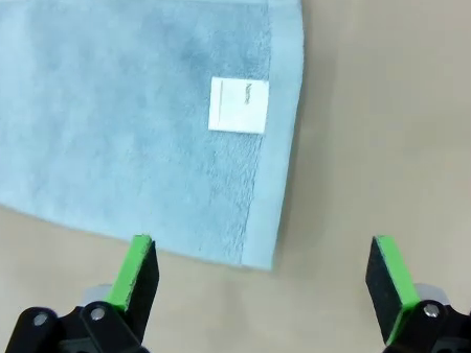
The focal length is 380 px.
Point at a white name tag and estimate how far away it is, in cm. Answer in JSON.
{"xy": [239, 101], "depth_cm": 22.9}
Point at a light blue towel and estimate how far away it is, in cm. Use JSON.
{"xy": [65, 94], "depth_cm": 24.4}
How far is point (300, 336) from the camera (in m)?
0.25
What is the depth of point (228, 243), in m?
0.24
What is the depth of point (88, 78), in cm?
24.0
